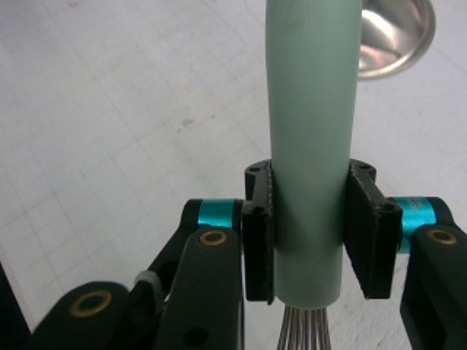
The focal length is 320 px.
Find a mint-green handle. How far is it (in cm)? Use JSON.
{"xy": [311, 25], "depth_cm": 7.2}
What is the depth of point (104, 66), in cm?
28.0
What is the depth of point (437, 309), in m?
0.057
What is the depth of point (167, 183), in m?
0.236
